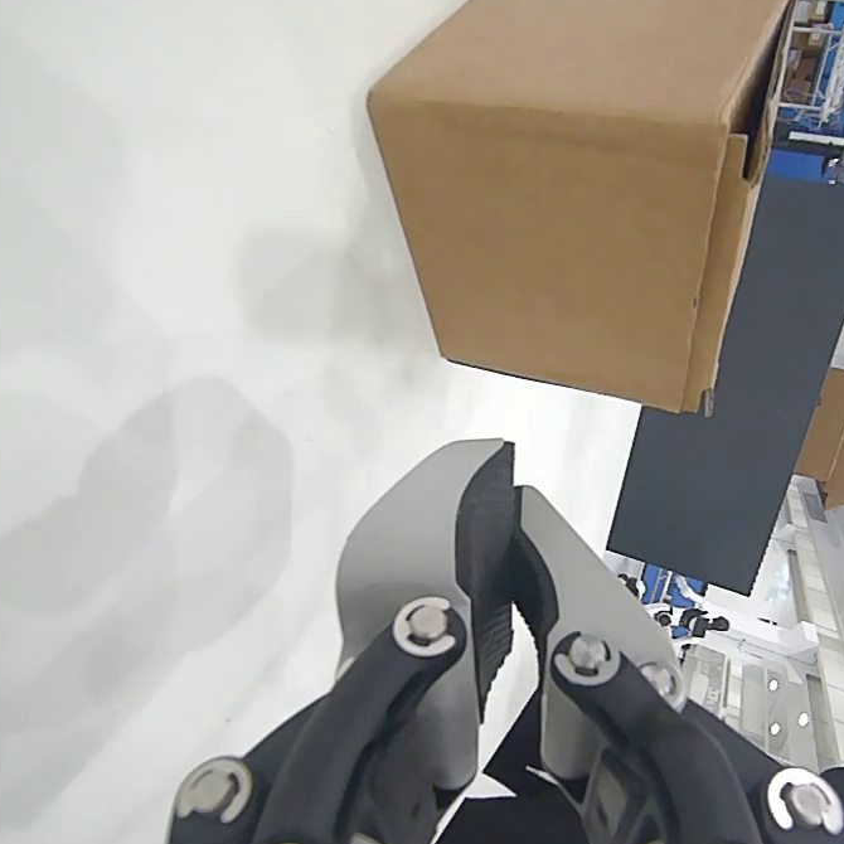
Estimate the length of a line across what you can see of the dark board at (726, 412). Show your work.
Physical span ≈ 73.0 cm
Opposite edges: (673, 570), (806, 180)
Span in the image = √((806 - 673)² + (570 - 180)²) = 412 px
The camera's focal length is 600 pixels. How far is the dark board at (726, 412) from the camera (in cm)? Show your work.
Depth = focal length · physical span / span in the image = 600 · 73.0 / 412 = 106.3 cm
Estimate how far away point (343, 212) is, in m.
0.140
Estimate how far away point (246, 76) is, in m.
0.106
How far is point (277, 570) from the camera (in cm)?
15.3
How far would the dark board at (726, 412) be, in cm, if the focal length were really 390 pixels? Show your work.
Depth = focal length · physical span / span in the image = 390 · 73.0 / 412 = 69.1 cm
